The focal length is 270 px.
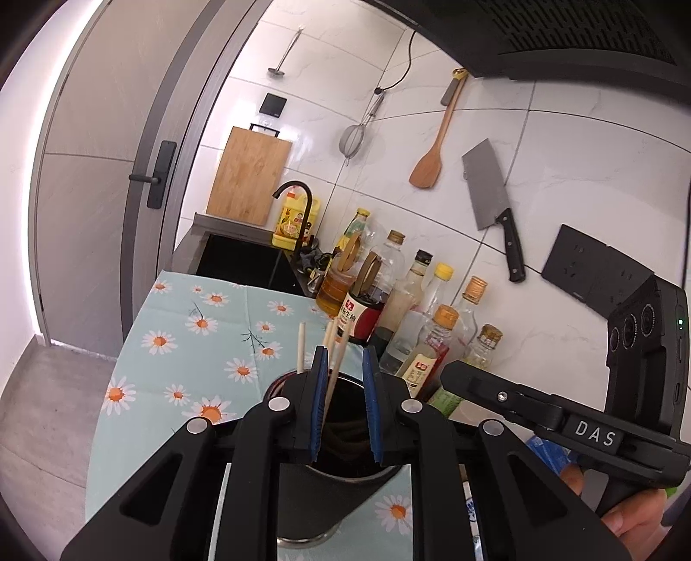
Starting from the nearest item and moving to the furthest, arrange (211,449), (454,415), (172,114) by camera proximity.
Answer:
(211,449), (454,415), (172,114)

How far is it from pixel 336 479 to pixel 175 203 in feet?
3.67

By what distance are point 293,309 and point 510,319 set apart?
1.542ft

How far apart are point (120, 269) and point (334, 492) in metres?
1.29

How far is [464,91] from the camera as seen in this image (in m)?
0.49

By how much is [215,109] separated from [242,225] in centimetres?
50.1

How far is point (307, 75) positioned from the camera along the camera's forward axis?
811mm

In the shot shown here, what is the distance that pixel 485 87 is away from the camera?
432 millimetres

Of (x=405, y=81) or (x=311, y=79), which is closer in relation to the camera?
(x=405, y=81)

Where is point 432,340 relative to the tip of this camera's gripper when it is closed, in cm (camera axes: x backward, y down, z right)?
(-24.7, 4.3, 12.6)

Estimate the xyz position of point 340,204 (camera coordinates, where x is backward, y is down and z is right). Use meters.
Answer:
(-0.999, -0.325, -0.025)

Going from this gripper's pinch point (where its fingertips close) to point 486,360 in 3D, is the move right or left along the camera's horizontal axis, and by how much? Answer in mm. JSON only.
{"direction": "right", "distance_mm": 208}

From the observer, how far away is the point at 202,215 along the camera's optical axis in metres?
0.93

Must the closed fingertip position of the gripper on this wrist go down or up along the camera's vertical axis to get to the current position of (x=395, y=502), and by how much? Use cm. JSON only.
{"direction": "down", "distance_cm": 23.2}

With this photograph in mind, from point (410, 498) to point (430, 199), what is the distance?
0.58 meters

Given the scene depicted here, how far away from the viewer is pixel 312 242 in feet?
3.56

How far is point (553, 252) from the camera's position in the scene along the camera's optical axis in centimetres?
30.5

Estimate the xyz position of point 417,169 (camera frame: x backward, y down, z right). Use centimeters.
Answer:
(-60.7, -30.0, 17.8)

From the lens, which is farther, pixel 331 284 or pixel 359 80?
pixel 359 80

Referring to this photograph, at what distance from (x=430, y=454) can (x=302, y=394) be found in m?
0.05

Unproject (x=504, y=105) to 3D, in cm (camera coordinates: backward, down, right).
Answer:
(-38.9, -38.4, 33.1)

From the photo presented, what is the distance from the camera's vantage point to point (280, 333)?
0.52m

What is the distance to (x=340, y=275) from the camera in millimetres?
647

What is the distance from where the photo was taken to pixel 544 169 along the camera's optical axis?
323 millimetres

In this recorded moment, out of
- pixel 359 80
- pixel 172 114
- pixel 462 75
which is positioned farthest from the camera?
pixel 359 80

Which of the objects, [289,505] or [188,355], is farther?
[188,355]

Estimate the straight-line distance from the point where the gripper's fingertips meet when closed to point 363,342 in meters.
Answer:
0.47
